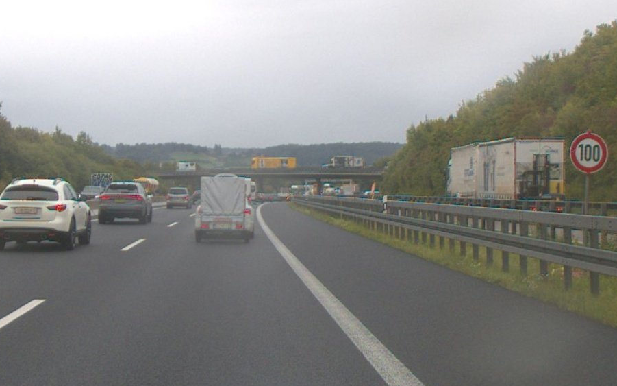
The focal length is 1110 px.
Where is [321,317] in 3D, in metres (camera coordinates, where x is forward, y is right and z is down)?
(13.28, 0.15, 1.41)

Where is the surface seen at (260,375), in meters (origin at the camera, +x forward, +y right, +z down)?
(9.04, -0.39, 1.42)

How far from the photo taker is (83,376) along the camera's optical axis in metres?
9.03

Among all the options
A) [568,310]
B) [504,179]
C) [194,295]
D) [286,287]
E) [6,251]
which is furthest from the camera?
[504,179]

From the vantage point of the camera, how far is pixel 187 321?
42.3 feet

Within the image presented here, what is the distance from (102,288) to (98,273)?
8.75ft

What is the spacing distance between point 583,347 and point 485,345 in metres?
0.92

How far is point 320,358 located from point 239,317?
3.24 metres

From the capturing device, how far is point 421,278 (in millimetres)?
19620

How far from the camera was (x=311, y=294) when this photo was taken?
16198 millimetres

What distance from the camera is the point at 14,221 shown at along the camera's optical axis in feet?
81.4

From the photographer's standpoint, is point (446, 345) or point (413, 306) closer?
point (446, 345)

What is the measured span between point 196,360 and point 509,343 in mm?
3350

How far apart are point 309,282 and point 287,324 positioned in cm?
582

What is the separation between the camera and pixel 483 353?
10.6m

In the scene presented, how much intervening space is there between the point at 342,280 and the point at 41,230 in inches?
353

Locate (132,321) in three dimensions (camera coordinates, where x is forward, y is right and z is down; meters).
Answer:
(12.65, -2.03, 1.41)

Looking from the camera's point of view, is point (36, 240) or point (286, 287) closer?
point (286, 287)

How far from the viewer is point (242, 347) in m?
10.6

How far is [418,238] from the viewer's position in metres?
32.6

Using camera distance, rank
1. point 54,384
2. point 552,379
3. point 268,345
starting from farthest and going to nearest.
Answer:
1. point 268,345
2. point 552,379
3. point 54,384

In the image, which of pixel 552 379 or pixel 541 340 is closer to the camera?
pixel 552 379

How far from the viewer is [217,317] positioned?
13028 millimetres
